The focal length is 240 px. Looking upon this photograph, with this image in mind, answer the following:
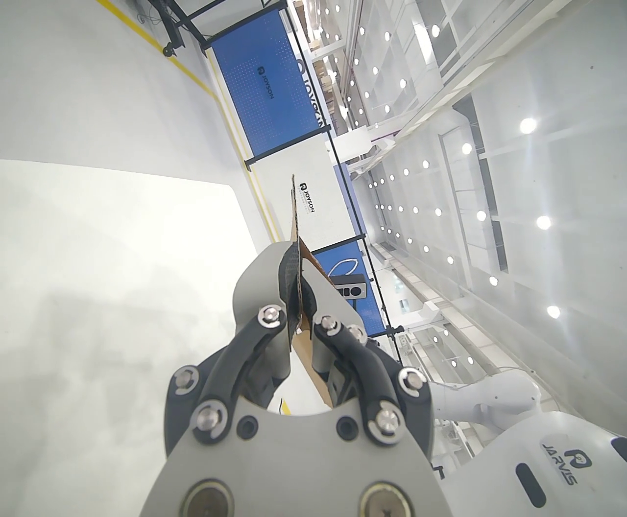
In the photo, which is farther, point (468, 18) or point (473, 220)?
point (473, 220)

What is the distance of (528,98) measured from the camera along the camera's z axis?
297.3 centimetres

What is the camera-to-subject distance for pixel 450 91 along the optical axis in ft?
12.072

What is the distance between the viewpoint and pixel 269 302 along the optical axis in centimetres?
10.0

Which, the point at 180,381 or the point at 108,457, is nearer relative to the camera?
the point at 180,381

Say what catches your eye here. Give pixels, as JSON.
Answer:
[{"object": "carton", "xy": [306, 360]}]

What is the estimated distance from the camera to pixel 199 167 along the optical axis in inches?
73.91

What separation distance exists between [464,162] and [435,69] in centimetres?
181.2

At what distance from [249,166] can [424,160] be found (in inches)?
181.81

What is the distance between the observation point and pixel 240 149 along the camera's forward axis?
9.981 feet

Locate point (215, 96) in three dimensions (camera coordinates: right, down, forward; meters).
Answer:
(-1.014, -2.004, 2.729)

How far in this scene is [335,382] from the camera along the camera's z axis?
85 mm

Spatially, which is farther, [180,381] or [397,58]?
[397,58]

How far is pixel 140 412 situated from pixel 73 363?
95 mm

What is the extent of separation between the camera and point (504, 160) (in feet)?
12.273

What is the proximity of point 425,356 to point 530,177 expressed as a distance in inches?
179.48

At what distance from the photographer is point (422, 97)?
449.9 centimetres

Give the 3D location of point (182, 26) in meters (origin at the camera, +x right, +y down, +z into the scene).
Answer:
(-1.295, -2.618, 2.375)
